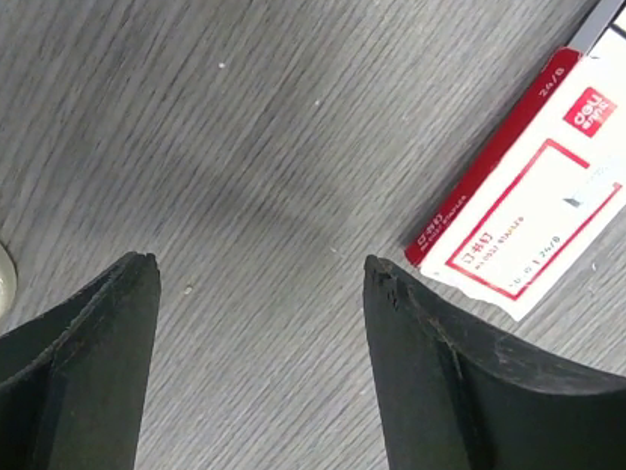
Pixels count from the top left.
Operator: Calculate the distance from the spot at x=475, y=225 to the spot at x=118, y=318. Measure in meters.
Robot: ~0.096 m
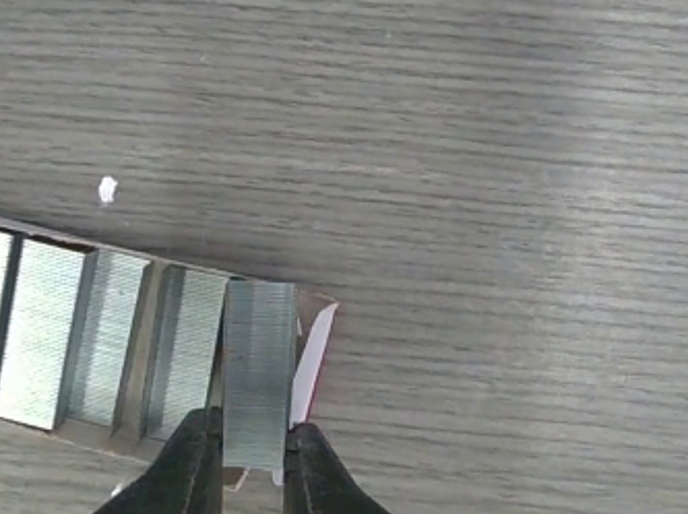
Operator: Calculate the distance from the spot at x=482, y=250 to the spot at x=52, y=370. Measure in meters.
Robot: ~0.084 m
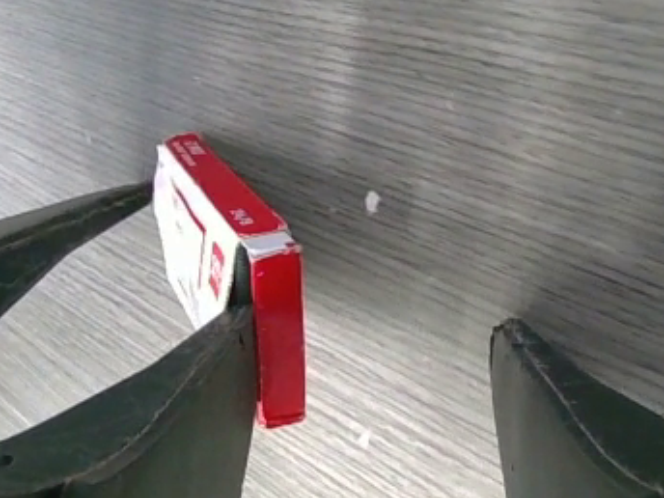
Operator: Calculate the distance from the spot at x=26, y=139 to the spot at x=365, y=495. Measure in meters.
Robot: ~0.169 m
